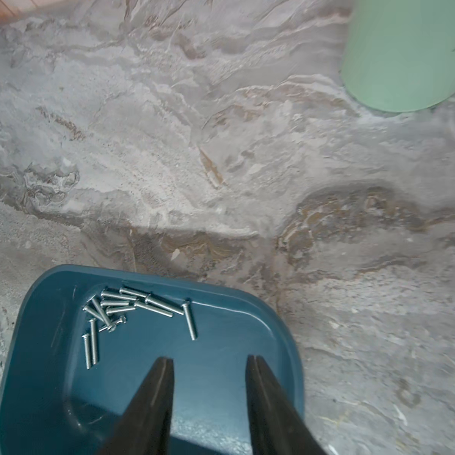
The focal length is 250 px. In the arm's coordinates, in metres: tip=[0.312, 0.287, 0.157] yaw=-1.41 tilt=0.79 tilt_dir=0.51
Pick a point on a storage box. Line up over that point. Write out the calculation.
Storage box: at (47, 355)
Spot straight below the gripper: (265, 330)
Offset right in the picture ≈ -0.209 m
Offset up in the picture ≈ -0.028 m
Picture right, in the arm's axes = (cos(yaw), sin(yaw)) = (cos(-1.41), sin(-1.41)) = (0.160, -0.987)
Picture up, in the arm's axes = (-sin(yaw), cos(yaw)) = (0.987, 0.160)
Move = offset right × picture right + offset up × picture up = -0.209 × (0.160, -0.987) + (-0.028) × (0.987, 0.160) = (-0.061, 0.202) m
New position = tip + move = (0.312, 0.287) + (-0.061, 0.202) = (0.251, 0.489) m
Distance to move = √((-0.061)² + 0.202²) = 0.211 m
Already lined up (within 0.02 m)? 0.211 ≥ 0.02, so no
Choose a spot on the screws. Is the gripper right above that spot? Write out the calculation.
Screws: at (116, 303)
Spot straight below the gripper: (265, 330)
Offset right in the picture ≈ -0.156 m
Offset up in the picture ≈ 0.018 m
Picture right, in the arm's axes = (cos(yaw), sin(yaw)) = (cos(-1.41), sin(-1.41)) = (0.160, -0.987)
Picture up, in the arm's axes = (-sin(yaw), cos(yaw)) = (0.987, 0.160)
Move = offset right × picture right + offset up × picture up = -0.156 × (0.160, -0.987) + 0.018 × (0.987, 0.160) = (-0.007, 0.157) m
New position = tip + move = (0.312, 0.287) + (-0.007, 0.157) = (0.305, 0.444) m
Distance to move = √((-0.007)² + 0.157²) = 0.157 m
Lined up (within 0.02 m)? 0.157 ≥ 0.02, so no
